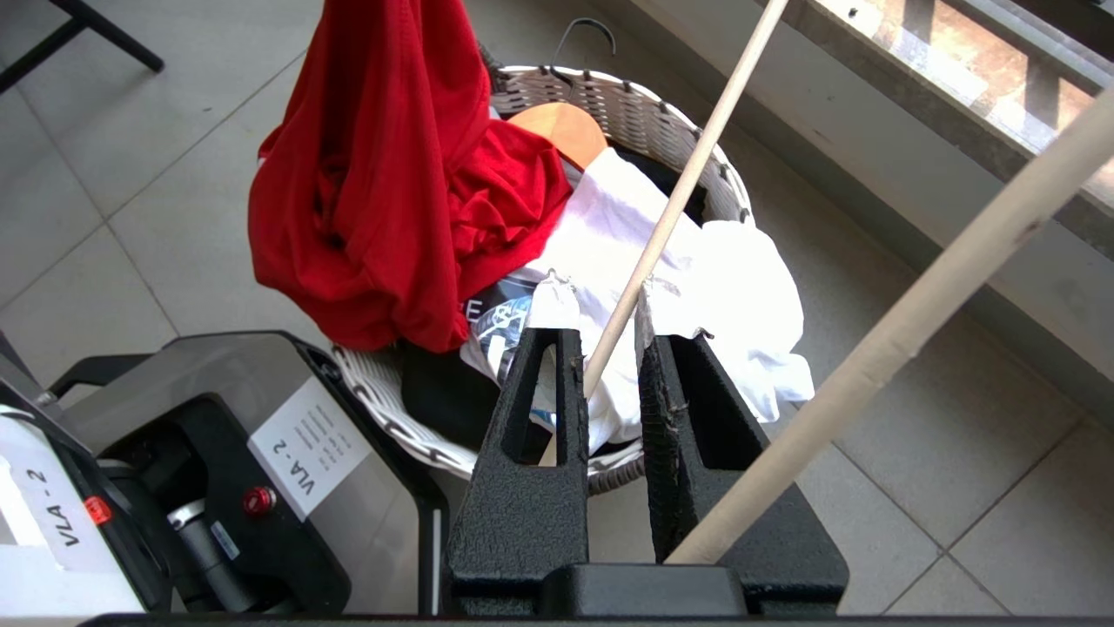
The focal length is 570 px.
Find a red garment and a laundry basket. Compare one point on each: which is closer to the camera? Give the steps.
Red garment: at (412, 192), depth ≈ 28.9 cm
Laundry basket: at (644, 123), depth ≈ 49.3 cm
Comparison: 28.9 < 49.3
Closer: red garment
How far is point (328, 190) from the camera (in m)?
0.33
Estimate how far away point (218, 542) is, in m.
0.55
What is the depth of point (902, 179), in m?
0.63
